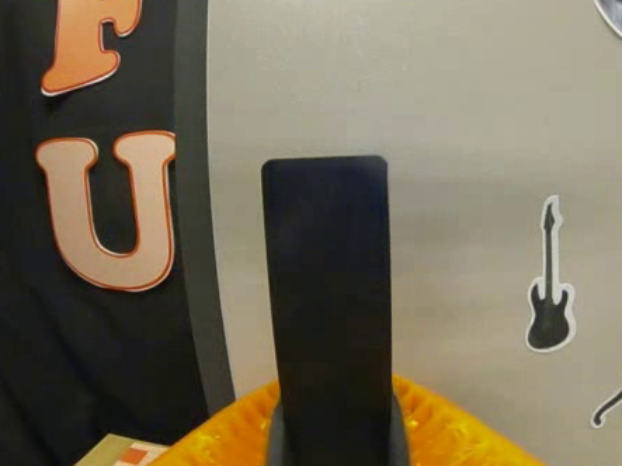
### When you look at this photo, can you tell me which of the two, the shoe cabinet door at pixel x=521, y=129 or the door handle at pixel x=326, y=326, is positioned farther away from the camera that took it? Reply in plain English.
The shoe cabinet door is more distant.

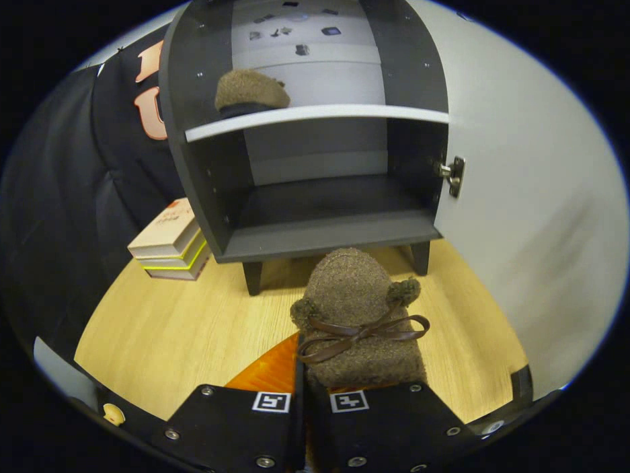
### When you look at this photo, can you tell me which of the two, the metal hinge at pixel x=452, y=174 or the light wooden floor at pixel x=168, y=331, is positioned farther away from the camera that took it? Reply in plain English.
The light wooden floor is more distant.

